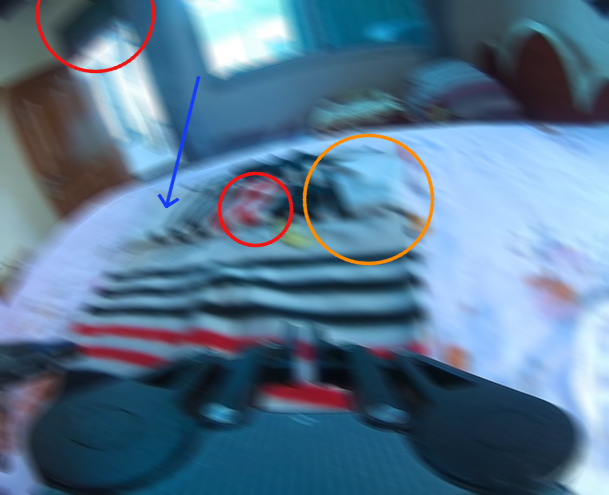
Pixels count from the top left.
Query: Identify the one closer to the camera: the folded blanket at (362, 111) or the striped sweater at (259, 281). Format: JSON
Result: {"estimate": "striped sweater"}
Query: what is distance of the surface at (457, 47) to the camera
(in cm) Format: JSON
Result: {"estimate_cm": 131.1}
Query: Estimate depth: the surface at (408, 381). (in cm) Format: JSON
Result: {"estimate_cm": 7.1}
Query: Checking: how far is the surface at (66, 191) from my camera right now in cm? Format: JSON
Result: {"estimate_cm": 159.3}
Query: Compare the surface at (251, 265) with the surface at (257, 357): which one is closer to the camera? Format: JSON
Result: {"estimate": "surface at (257, 357)"}
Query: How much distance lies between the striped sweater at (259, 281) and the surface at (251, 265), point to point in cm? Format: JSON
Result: {"estimate_cm": 3.4}
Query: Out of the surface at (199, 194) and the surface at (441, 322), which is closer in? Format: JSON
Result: {"estimate": "surface at (441, 322)"}
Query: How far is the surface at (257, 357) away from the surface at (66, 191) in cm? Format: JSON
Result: {"estimate_cm": 247.9}
